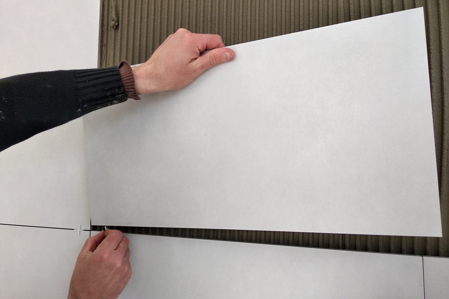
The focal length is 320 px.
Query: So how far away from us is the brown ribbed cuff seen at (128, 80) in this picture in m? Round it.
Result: approx. 0.54 m
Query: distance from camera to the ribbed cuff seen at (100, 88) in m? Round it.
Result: approx. 0.53 m
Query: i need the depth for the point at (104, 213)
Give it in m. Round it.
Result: approx. 0.61 m
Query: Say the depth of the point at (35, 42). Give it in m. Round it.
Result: approx. 0.76 m
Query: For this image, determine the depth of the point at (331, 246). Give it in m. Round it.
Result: approx. 0.54 m
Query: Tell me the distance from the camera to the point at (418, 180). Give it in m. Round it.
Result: approx. 0.43 m
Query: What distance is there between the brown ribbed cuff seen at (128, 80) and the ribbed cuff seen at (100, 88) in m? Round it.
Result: approx. 0.05 m
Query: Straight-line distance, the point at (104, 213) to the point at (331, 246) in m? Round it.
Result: approx. 0.42 m
